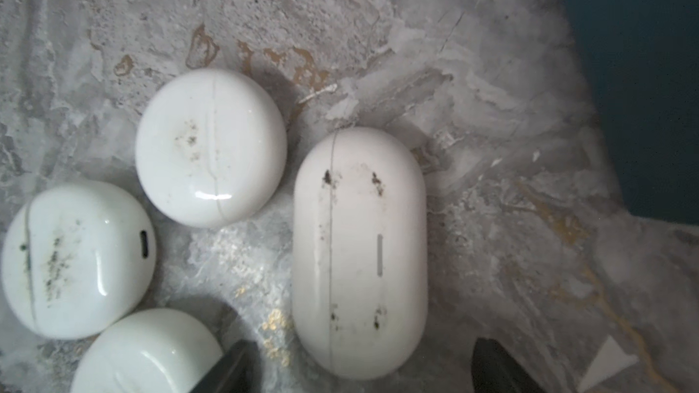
Prompt: Shift needed to aim at the round case @ (142, 383), excluding any forward motion?
Response: In the plane at right angles to the fingers, the tool must move to align with the round case @ (142, 383) by 6.8 cm to the left and 0.9 cm down.

